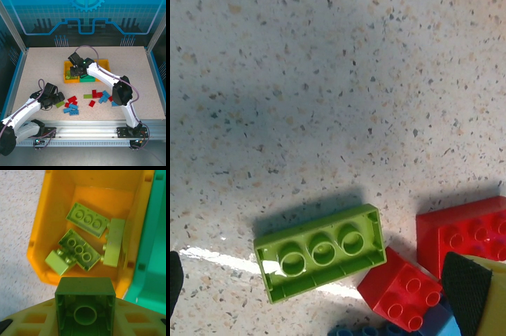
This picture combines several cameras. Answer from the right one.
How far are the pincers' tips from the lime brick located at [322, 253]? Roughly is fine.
Approximately 5 centimeters.
